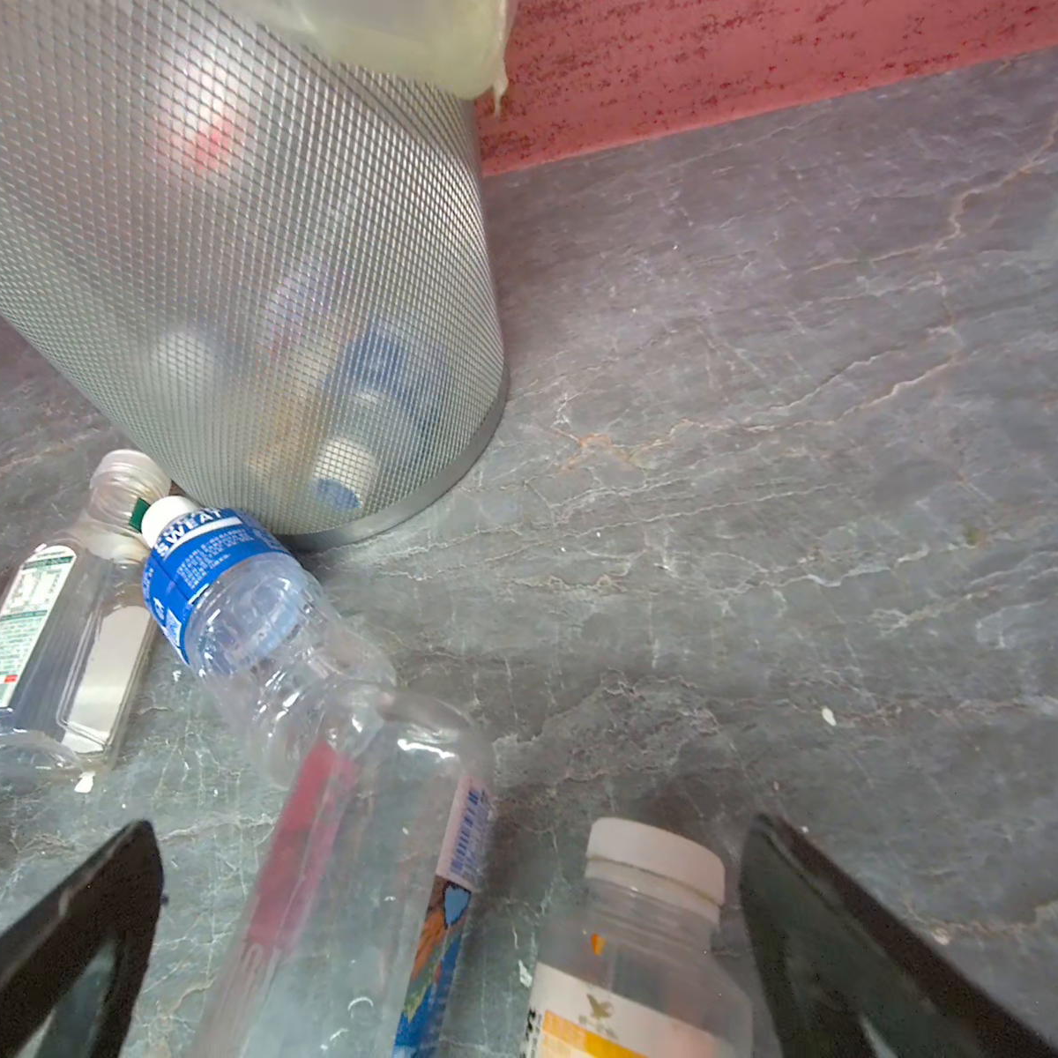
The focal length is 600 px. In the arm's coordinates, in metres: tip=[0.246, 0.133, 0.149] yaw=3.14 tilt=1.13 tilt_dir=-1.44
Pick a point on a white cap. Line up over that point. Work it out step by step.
White cap: pixel (632, 850)
Going straight down, the gripper lands at: (553, 928)
Error right in the picture: about 0.031 m
Error up in the picture: about 0.014 m
Picture right, in the arm's axes = (cos(yaw), sin(yaw)) = (cos(3.14), sin(3.14)) = (-1.000, 0.002)
Picture up, in the arm's axes = (-sin(yaw), cos(yaw)) = (-0.002, -1.000)
Move = error right * picture right + error up * picture up = 0.031 * (-1.000, 0.002) + 0.014 * (-0.002, -1.000) = (-0.031, -0.014) m
Target = tip + move = (0.246, 0.133) + (-0.031, -0.014) = (0.215, 0.119) m
Distance to move = sqrt((-0.031)^2 + (-0.014)^2) = 0.034 m
Already lined up (within 0.02 m)? 0.034 >= 0.02, so no
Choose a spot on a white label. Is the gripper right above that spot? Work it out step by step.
White label: pixel (33, 592)
Going straight down, the gripper lands at: (553, 928)
Error right in the picture: about -0.221 m
Error up in the picture: about 0.128 m
Picture right, in the arm's axes = (cos(yaw), sin(yaw)) = (cos(3.14), sin(3.14)) = (-1.000, 0.002)
Picture up, in the arm's axes = (-sin(yaw), cos(yaw)) = (-0.002, -1.000)
Move = error right * picture right + error up * picture up = -0.221 * (-1.000, 0.002) + 0.128 * (-0.002, -1.000) = (0.221, -0.128) m
Target = tip + move = (0.246, 0.133) + (0.221, -0.128) = (0.467, 0.005) m
Distance to move = sqrt(0.221^2 + (-0.128)^2) = 0.255 m
Lined up (within 0.02 m)? 0.255 >= 0.02, so no
